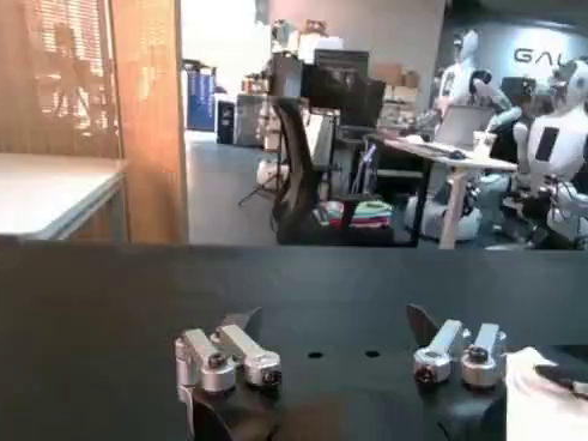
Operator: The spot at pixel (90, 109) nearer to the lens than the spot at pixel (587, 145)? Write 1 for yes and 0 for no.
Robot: 1
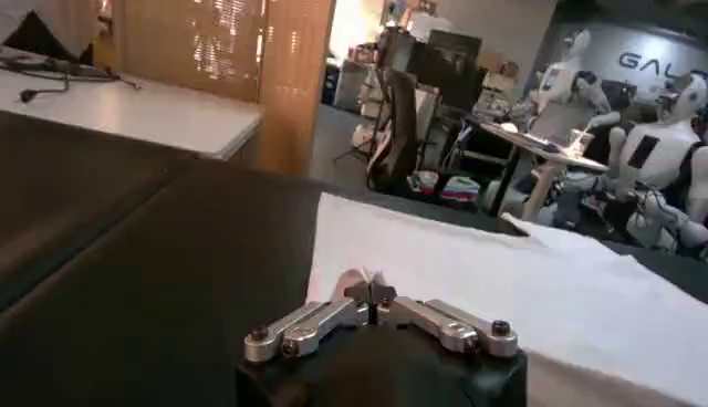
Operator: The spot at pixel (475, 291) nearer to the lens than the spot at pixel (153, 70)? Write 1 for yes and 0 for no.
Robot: 1
